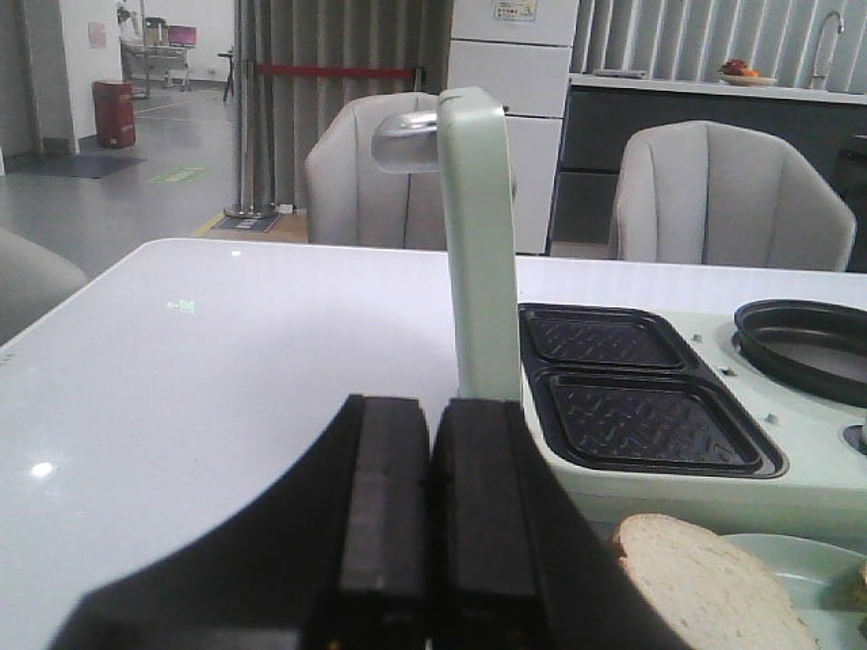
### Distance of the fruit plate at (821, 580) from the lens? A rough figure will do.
About 366 mm

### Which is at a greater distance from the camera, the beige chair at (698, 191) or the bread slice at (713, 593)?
The beige chair

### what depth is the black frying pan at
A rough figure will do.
About 555 mm

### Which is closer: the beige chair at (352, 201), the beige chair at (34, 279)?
The beige chair at (34, 279)

